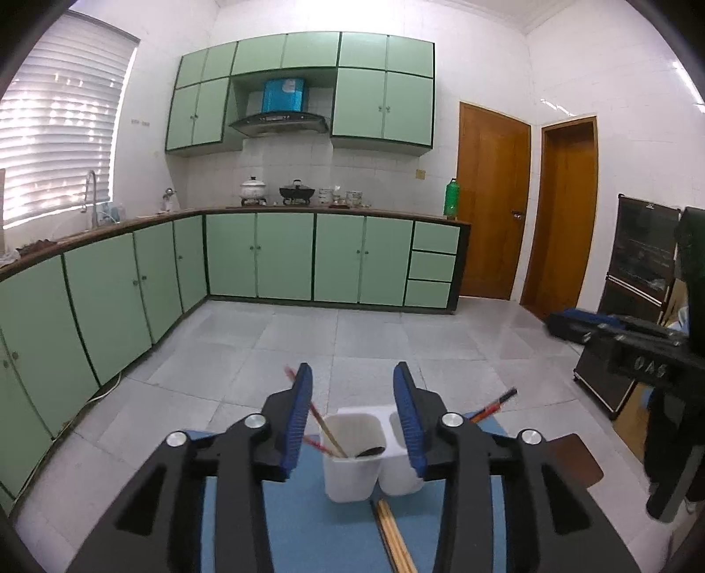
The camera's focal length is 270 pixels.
The blue mat at (308, 529) is at a depth of 0.24 m.
Of point (347, 80) and point (556, 389), the one sitting further away is point (347, 80).
In this image, the depth of point (325, 344) is roughly 1.67 m.
